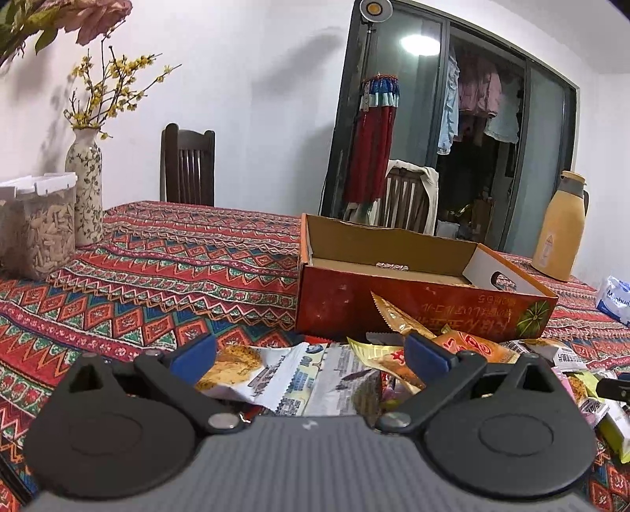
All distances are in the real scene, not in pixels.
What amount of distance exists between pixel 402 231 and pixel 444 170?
11.293 feet

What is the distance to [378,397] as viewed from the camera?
0.15 m

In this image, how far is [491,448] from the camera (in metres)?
0.04

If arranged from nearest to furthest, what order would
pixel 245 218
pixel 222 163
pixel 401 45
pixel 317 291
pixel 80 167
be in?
pixel 317 291, pixel 80 167, pixel 245 218, pixel 222 163, pixel 401 45

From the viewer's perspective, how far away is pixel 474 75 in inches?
89.59

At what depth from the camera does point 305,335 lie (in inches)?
10.82

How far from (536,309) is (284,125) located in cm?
188.1

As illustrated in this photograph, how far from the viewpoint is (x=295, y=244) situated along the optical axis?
54.0 cm

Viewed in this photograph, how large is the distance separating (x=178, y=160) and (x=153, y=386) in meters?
0.92

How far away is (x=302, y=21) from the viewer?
1560 millimetres

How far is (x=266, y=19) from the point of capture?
1.50 m

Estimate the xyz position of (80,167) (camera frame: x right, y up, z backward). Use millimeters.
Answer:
(-356, 146, -333)

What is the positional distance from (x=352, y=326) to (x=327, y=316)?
27 mm

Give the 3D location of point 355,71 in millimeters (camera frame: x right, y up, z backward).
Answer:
(302, 1297, -1683)

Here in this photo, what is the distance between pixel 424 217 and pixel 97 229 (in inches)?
68.49

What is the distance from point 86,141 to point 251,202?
5.403 feet

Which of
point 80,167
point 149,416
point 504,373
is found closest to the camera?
point 149,416

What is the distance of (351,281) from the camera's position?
25.4 centimetres

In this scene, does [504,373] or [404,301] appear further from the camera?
[404,301]

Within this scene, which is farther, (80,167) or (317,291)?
(80,167)

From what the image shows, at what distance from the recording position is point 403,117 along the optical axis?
1.96 m

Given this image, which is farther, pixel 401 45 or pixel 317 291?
pixel 401 45

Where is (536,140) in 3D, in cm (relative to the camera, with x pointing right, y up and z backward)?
(205.8, 111.8, -192.3)
